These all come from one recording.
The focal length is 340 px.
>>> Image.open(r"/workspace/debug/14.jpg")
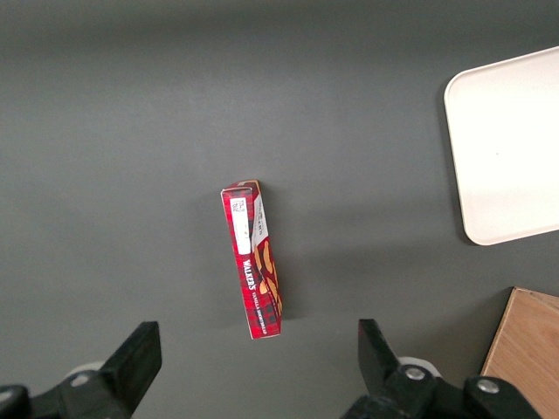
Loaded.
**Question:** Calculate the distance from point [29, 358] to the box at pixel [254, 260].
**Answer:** 47.8 cm.

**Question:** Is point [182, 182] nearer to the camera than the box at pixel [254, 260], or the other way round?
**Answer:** The box at pixel [254, 260].

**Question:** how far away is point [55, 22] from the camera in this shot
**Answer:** 49.3 cm.

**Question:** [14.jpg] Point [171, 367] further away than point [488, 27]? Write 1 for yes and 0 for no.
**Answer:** 1

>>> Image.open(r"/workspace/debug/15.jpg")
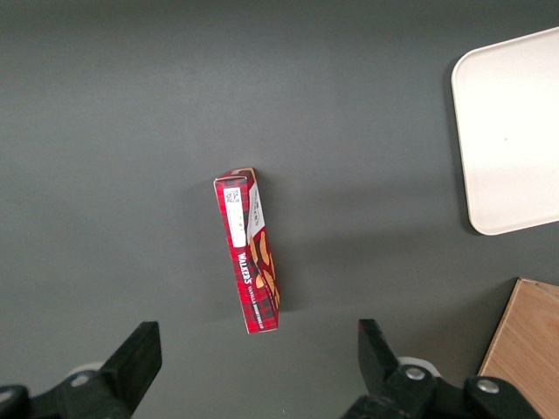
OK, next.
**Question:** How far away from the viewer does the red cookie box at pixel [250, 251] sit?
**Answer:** 44.3 cm.

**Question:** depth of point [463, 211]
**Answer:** 51.0 cm.

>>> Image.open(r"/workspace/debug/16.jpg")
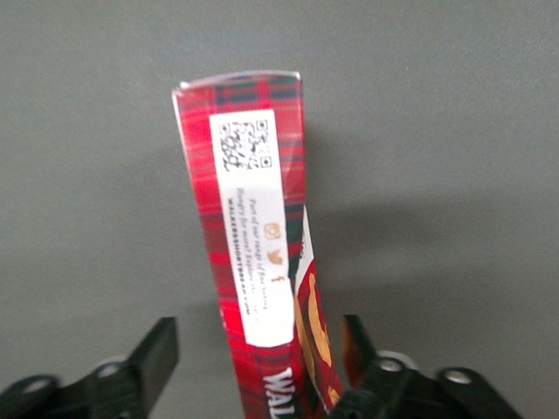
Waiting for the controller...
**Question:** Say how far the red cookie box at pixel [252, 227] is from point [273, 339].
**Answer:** 3.7 cm.

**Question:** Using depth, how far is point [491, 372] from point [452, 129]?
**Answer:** 16.4 cm.

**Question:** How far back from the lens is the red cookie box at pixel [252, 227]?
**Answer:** 10.4 cm.

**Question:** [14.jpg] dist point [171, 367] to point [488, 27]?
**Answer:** 73.5 cm.

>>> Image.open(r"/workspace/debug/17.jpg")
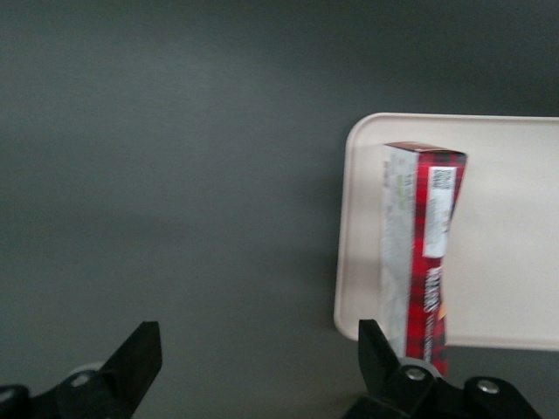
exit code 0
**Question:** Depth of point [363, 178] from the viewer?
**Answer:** 36.9 cm.

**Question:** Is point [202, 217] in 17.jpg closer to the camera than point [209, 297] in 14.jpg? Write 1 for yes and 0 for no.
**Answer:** 1

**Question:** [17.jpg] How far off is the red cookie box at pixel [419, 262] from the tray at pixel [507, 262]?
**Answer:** 17.3 cm.

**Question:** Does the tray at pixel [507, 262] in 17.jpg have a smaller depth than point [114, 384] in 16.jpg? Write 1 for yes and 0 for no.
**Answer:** 0

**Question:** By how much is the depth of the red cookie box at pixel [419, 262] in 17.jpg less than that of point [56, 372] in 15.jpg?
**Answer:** 30.7 cm.

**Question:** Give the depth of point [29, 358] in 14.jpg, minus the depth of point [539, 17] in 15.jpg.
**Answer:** 15.4 cm.

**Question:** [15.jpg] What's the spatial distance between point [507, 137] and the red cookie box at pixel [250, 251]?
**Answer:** 39.8 cm.

